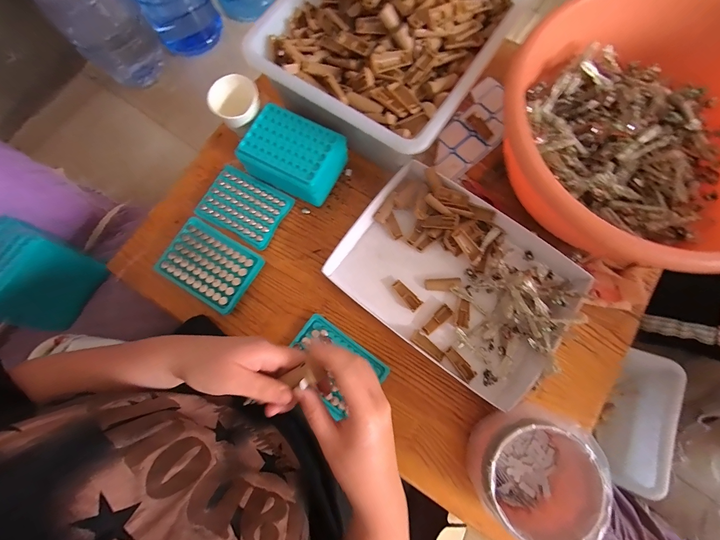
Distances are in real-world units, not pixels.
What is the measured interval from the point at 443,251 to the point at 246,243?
291 mm

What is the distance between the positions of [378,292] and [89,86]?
1.43 meters

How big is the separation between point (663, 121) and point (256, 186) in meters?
0.58

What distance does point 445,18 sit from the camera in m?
0.38

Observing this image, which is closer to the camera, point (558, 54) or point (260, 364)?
point (260, 364)

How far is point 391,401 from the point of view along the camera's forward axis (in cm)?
41.7

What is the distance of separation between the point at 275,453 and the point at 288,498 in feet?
0.17

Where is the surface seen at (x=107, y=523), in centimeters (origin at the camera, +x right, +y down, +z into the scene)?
(-15.7, 15.7, 19.0)

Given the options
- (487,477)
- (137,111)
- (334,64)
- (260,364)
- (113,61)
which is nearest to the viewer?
(260,364)

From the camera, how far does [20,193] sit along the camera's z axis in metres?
0.48

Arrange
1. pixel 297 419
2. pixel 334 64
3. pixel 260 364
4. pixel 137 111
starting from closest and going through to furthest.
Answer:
pixel 260 364 → pixel 297 419 → pixel 334 64 → pixel 137 111

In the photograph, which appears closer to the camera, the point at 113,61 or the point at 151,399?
the point at 151,399

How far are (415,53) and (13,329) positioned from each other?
0.79 m

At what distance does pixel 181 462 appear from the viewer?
9.38 inches

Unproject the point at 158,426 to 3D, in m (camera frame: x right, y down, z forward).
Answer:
(-0.167, 0.129, 0.254)

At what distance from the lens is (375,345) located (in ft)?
1.41

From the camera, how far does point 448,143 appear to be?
1.607 ft

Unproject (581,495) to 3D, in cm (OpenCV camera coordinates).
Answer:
(23.9, 24.3, 33.1)

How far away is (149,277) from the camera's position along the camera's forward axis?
1.531 ft

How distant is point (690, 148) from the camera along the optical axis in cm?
41.9

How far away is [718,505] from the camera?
835mm

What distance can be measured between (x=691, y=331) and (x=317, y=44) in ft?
2.99

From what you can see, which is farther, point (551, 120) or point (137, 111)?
point (137, 111)
